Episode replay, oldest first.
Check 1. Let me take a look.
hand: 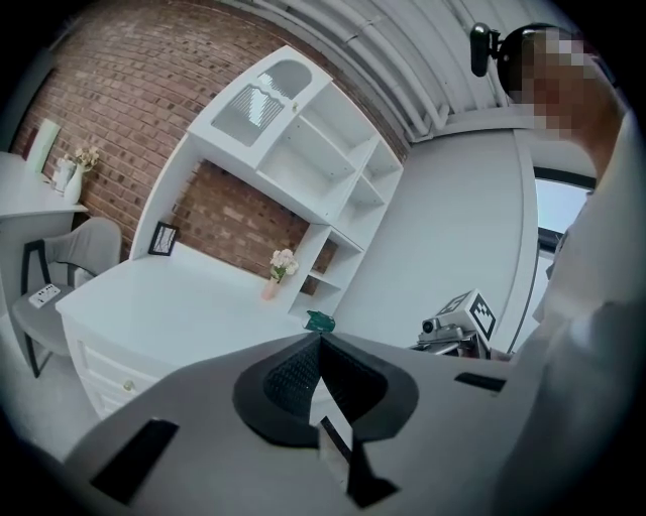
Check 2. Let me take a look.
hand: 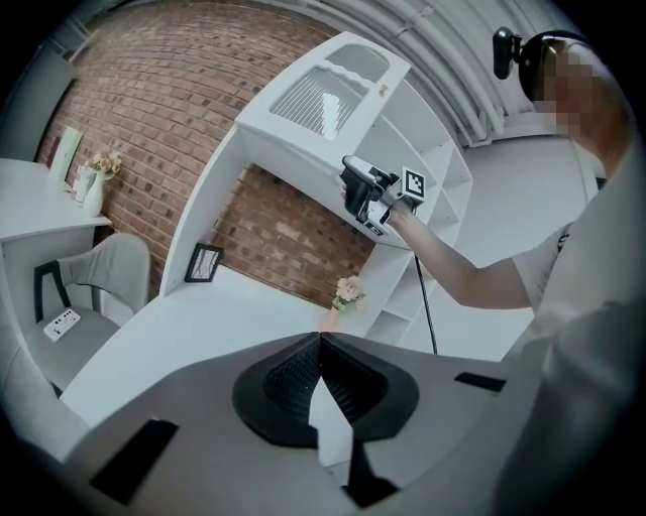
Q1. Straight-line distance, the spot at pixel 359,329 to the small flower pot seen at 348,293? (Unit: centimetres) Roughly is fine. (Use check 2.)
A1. around 17 cm

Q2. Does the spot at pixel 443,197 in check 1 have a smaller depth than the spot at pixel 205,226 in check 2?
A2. no

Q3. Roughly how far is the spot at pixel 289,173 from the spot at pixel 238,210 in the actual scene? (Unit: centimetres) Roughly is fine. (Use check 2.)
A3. around 28 cm

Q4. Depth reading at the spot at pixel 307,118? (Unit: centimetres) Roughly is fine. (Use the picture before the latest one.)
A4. around 73 cm

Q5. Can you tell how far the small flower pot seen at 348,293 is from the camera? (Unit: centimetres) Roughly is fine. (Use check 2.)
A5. around 59 cm

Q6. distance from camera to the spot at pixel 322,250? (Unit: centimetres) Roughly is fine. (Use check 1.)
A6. around 109 cm

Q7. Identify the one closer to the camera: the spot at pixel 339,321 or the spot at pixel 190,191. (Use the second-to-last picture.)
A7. the spot at pixel 190,191

